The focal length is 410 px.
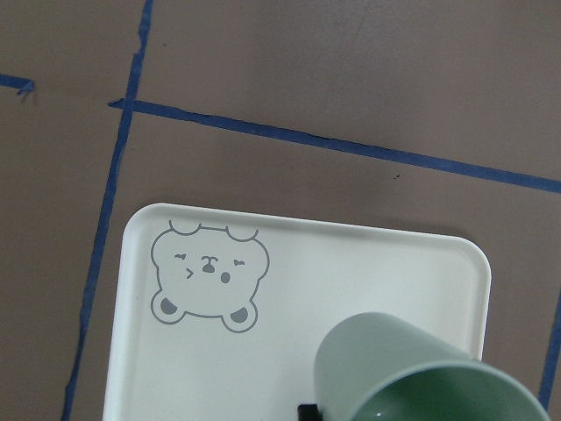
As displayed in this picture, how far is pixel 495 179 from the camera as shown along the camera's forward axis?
0.347 m

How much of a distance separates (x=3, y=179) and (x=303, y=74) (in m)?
0.283

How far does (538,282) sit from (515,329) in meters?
0.044

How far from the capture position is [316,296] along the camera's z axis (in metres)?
0.351

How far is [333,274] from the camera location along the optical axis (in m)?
0.350

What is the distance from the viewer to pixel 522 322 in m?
0.346

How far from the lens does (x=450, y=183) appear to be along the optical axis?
1.144ft

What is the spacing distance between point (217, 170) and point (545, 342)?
31.8 centimetres

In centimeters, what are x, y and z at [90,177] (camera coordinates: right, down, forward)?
(-16.9, -2.8, 35.9)

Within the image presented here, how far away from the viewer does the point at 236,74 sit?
0.355 m

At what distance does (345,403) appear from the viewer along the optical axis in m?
0.184

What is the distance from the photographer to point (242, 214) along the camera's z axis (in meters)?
0.347

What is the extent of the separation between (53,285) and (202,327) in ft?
0.455

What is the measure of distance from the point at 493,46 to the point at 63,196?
39.8 cm

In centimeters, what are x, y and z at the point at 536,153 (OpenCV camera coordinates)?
(21.8, -4.8, 34.7)

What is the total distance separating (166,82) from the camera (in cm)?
35.7

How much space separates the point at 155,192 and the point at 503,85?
1.035 ft

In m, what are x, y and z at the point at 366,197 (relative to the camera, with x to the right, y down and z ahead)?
(0.074, -0.010, 0.351)
